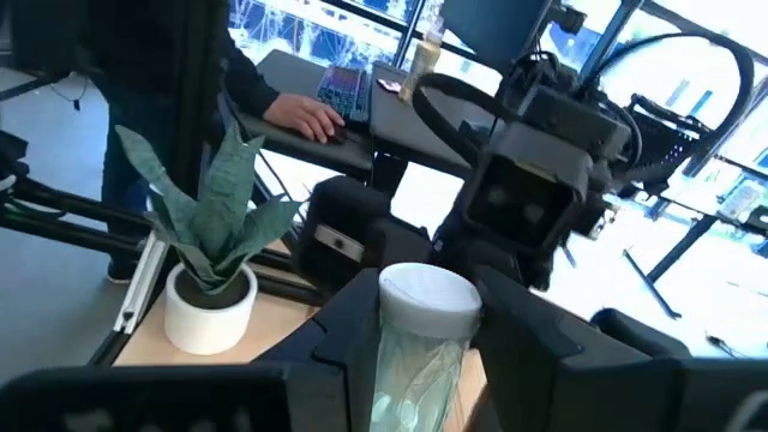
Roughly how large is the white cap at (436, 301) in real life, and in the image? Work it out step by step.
Physical size ≈ 2.4 cm
Endpoints: (381, 294), (481, 307)
Apparent size = √((481 − 381)² + (307 − 294)²) = 101 px
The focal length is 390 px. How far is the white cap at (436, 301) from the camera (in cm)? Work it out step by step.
Depth = focal length × physical size ÷ apparent size = 390 × 2.4 ÷ 101 = 9.3 cm
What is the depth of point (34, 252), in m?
1.43
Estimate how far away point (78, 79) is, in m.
2.45
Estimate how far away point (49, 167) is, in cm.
178.1
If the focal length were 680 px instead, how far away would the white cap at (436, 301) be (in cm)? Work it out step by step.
Depth = focal length × physical size ÷ apparent size = 680 × 2.4 ÷ 101 = 16.2 cm
